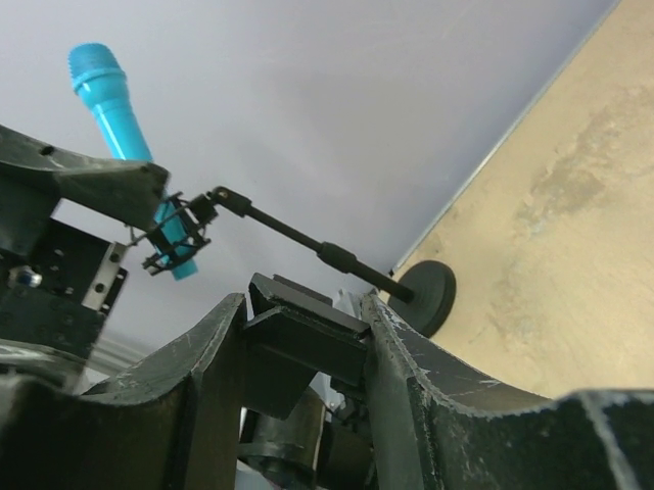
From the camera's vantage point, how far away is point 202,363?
8.7cm

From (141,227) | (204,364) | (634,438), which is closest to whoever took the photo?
(634,438)

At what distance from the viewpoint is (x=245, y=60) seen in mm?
555

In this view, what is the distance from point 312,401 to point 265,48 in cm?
42.0

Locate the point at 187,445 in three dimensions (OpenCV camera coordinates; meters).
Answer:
(-0.023, 0.033, 0.071)

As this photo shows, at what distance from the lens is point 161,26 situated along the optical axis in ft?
1.724

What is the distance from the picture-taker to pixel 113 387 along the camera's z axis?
0.075 metres

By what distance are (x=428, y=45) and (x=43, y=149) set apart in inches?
19.12

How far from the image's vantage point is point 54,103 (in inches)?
21.67

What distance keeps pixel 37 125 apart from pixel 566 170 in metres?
0.632

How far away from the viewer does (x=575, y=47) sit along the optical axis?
555 mm

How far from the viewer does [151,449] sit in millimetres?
58

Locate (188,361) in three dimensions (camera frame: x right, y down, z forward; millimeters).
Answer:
(-28, 24, 88)

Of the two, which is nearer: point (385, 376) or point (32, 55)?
point (385, 376)

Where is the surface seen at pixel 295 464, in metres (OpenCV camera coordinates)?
(-0.028, 0.195, 0.388)

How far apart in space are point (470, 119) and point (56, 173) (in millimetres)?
537

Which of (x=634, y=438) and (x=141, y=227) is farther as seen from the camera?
(x=141, y=227)

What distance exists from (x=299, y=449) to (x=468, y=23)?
531 millimetres

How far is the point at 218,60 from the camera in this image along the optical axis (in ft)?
1.803

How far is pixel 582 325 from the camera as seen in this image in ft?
1.158

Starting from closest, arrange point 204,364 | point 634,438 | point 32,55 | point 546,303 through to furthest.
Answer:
point 634,438
point 204,364
point 546,303
point 32,55

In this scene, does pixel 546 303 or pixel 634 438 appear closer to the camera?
pixel 634 438

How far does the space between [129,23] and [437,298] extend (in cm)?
48.5
